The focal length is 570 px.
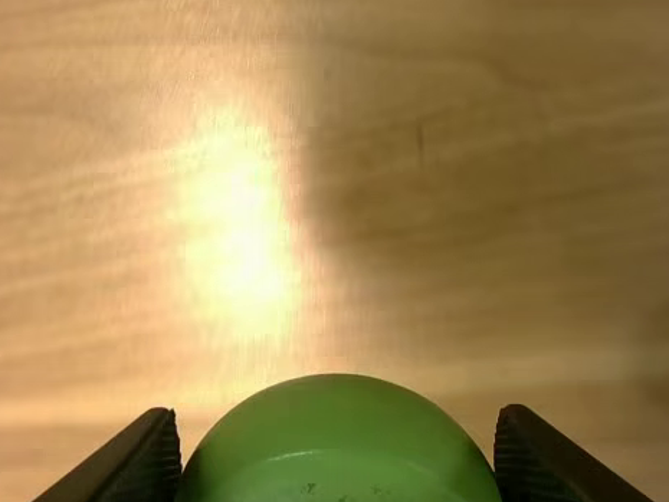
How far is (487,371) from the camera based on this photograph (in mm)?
171

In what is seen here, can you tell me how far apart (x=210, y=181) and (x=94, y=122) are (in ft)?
0.113

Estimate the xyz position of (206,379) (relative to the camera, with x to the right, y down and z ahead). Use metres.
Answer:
(-0.040, 0.040, 0.177)

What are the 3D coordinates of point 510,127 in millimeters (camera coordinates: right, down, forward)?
(45, -32, 143)

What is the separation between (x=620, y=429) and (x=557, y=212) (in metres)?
0.076

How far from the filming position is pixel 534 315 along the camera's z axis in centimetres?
16.3

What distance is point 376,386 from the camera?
0.298 ft

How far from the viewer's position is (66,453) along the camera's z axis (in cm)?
19.2

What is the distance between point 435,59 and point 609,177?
0.182 ft

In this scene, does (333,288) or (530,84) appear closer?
(530,84)

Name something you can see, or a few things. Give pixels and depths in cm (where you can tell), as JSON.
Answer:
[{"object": "green ring", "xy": [330, 478]}, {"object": "table", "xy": [81, 84], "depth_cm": 14.5}]

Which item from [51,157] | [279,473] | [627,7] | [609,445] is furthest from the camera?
[609,445]

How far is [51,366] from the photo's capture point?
0.179 metres

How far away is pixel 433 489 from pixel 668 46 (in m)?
0.120

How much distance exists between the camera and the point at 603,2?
0.131 m

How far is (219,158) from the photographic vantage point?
150 mm

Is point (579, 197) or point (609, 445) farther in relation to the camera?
point (609, 445)

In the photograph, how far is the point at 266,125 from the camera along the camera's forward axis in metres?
0.146
